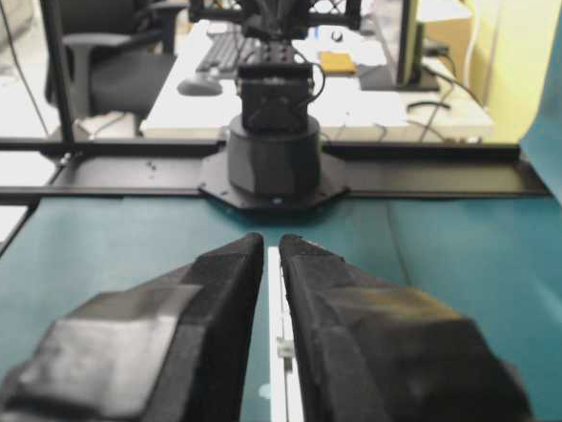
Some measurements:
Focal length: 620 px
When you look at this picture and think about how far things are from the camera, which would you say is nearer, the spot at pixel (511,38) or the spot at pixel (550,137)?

The spot at pixel (550,137)

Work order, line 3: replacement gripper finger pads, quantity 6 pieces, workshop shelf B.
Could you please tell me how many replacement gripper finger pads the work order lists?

The work order lists 6 pieces.

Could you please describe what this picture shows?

A dark two-fingered gripper reaches over a teal surface with a narrow white strip on it, with a black round-based mount, a metal frame and a cluttered desk behind.

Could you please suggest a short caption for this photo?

A gripper poised above a teal work surface, with a desk in the background.

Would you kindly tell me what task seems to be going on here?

The gripper seems to be positioned over a narrow white strip on the teal surface, perhaps to handle it.

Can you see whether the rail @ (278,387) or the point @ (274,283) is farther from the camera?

The point @ (274,283)

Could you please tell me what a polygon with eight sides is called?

An octagon.

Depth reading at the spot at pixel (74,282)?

25.6 inches

